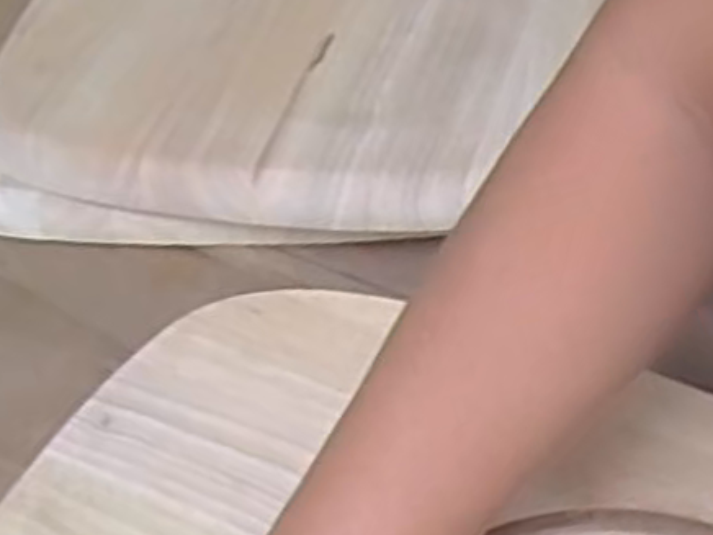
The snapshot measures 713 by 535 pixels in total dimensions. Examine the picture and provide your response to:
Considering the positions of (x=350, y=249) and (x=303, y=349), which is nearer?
(x=303, y=349)

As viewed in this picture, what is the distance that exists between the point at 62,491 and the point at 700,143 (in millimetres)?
387

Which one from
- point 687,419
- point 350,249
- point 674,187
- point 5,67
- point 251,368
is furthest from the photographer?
point 5,67

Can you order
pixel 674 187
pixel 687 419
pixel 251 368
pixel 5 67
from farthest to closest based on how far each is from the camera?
pixel 5 67 → pixel 251 368 → pixel 687 419 → pixel 674 187

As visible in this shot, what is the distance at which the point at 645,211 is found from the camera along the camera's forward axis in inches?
12.58

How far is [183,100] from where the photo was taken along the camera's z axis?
0.711m

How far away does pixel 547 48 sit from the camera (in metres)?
0.702

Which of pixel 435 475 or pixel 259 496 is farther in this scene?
pixel 259 496

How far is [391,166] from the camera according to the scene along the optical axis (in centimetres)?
65.2

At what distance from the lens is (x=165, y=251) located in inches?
28.06

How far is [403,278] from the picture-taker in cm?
65.4

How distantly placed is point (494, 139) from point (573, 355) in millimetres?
325

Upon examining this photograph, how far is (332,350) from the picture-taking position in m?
0.591

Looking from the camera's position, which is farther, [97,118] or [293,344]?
[97,118]

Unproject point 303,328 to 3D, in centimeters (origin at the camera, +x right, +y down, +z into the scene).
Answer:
(-2.8, 3.4, 60.7)

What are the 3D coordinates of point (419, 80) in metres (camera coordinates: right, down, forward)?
(0.042, -0.120, 0.711)

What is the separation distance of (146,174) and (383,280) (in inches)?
6.35

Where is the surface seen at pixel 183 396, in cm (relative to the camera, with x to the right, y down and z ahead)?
(-9.1, 7.0, 59.6)

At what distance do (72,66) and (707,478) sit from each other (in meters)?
0.492

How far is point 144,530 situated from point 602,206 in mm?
322

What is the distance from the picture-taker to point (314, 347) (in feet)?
1.956

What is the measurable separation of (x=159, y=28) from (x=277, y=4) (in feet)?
0.270

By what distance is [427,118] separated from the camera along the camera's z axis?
2.235 feet
